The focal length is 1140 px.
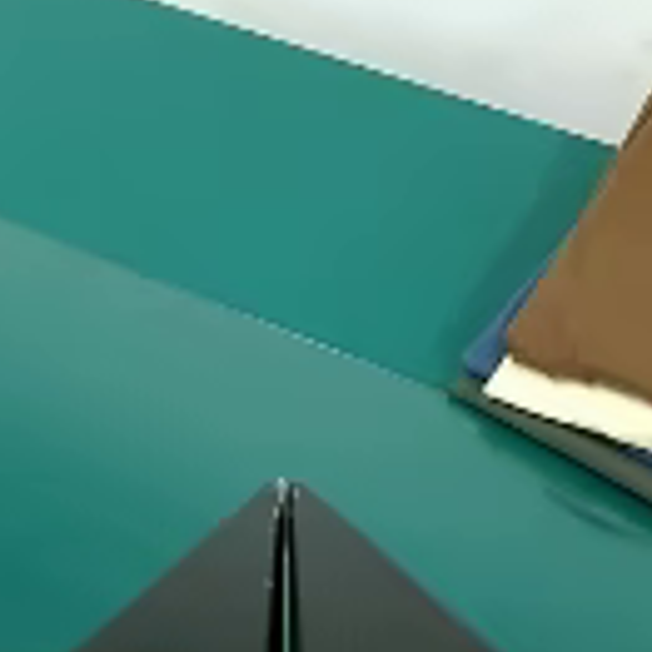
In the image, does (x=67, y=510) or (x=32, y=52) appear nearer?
(x=67, y=510)

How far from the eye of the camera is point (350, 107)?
108.5 centimetres

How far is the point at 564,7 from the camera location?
3.501 ft

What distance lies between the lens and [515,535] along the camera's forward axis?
775mm

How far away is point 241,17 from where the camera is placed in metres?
1.181

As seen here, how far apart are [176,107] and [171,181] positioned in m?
0.106

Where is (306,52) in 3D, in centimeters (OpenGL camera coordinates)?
(-2.0, 27.4, -114.5)

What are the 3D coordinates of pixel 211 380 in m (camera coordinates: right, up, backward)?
(-0.086, -0.041, -0.851)

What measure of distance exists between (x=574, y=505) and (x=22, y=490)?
37.9 cm

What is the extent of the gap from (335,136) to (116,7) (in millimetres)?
304

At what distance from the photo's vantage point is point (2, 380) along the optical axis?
839 millimetres

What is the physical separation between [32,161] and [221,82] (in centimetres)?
20.6

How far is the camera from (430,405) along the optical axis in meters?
0.845

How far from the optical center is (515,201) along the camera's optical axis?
100.6 cm

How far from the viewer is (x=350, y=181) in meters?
1.014

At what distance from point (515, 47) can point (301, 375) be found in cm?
44.0

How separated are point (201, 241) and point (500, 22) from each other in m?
0.372

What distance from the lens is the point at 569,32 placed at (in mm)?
1083

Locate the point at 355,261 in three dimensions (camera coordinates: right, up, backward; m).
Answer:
(0.024, 0.053, -0.946)

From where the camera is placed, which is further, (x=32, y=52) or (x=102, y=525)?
(x=32, y=52)
